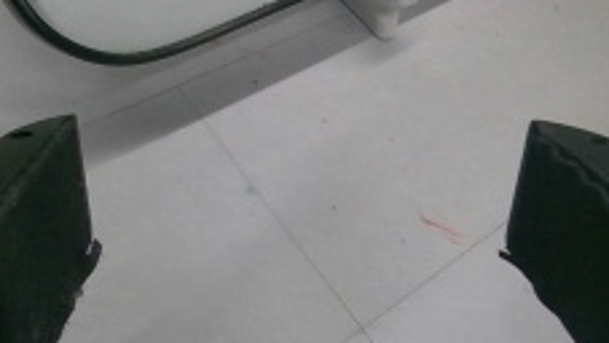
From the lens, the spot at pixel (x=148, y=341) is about 14 cm away.
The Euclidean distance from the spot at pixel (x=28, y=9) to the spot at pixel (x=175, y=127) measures 5 cm.
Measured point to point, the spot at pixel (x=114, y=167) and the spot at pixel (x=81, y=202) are 7 cm apart.
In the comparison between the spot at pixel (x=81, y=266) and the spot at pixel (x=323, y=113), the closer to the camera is the spot at pixel (x=81, y=266).
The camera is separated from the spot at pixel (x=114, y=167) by 16 cm.
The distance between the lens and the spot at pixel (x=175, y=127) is 17 cm.
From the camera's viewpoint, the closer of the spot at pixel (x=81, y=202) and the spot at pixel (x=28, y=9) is the spot at pixel (x=81, y=202).
